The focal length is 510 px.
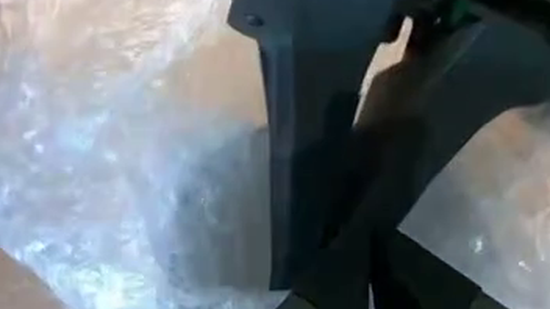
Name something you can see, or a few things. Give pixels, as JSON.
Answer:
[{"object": "bubble wrap", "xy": [117, 170]}]

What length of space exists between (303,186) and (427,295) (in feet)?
0.205

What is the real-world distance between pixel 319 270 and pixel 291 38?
56 millimetres

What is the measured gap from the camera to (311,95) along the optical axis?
0.395 feet

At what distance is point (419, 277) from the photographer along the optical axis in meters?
0.077

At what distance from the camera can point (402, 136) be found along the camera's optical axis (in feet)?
0.412

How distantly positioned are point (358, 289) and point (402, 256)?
0.015 meters

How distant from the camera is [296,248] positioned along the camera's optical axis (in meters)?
0.137

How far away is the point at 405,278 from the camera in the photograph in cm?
7.7

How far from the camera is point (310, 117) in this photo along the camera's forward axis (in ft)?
0.404

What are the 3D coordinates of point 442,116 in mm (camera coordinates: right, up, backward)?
(42, 10, -123)

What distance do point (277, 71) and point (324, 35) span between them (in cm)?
1.5

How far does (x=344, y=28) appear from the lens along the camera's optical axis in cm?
11.1

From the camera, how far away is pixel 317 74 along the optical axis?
0.386 ft

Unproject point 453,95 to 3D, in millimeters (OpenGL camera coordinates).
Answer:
(44, 14, -120)
